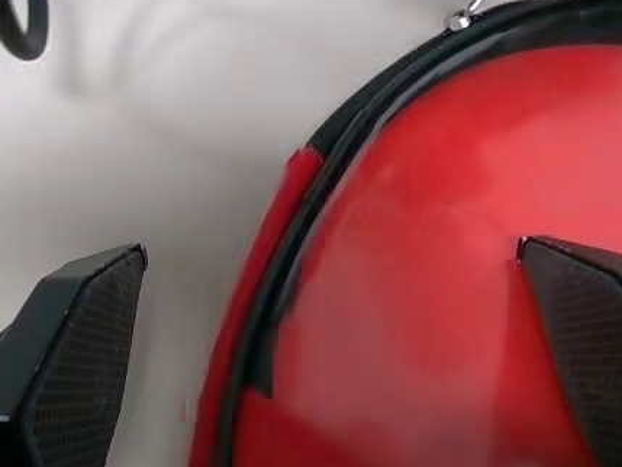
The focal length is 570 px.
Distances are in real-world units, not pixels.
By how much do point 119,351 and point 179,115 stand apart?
72 mm

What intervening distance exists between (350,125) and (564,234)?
0.154 ft

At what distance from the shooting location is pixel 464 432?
91 millimetres

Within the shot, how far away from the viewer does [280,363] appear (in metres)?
0.087

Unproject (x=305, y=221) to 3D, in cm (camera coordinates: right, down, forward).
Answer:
(-0.1, -0.2, 9.5)

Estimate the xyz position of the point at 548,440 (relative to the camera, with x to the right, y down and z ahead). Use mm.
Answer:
(37, 32, 92)

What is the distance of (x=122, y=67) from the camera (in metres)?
0.146

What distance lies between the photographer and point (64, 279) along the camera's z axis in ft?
0.245

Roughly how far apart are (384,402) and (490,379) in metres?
0.019

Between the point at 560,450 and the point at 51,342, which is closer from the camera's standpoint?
the point at 51,342

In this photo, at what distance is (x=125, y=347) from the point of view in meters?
0.083

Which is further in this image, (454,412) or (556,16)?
(556,16)

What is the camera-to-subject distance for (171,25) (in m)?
0.158

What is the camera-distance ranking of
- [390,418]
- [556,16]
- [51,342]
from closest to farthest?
[51,342]
[390,418]
[556,16]

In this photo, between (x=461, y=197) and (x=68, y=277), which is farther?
(x=461, y=197)

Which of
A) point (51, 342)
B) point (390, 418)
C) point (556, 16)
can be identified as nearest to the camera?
point (51, 342)

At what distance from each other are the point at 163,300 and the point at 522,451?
0.213 feet

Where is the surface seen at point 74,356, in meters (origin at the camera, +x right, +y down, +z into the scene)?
(-0.029, 0.015, 0.068)

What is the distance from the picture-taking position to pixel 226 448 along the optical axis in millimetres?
79

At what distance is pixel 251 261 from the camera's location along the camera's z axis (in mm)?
91

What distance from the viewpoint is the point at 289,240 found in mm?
92

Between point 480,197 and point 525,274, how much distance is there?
1.7 cm

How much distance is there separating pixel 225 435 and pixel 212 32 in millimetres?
116
